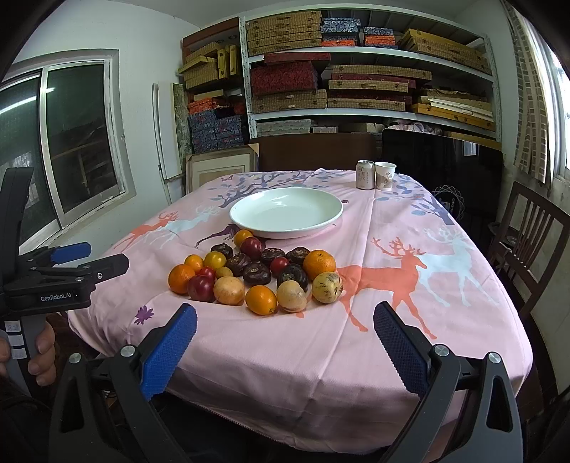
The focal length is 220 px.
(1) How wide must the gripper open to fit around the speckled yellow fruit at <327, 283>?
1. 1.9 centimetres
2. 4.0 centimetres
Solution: 2.
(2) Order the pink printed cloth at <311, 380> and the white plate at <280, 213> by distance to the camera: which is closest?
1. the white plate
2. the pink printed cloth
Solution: 2.
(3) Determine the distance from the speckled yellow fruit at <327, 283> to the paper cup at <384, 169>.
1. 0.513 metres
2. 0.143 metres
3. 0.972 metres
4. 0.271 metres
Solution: 1.
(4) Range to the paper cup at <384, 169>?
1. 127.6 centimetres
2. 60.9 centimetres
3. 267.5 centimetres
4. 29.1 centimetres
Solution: 2.
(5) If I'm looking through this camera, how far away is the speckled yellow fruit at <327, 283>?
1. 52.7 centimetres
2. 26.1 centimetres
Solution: 2.
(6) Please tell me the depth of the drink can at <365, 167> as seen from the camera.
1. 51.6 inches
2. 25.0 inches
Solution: 2.
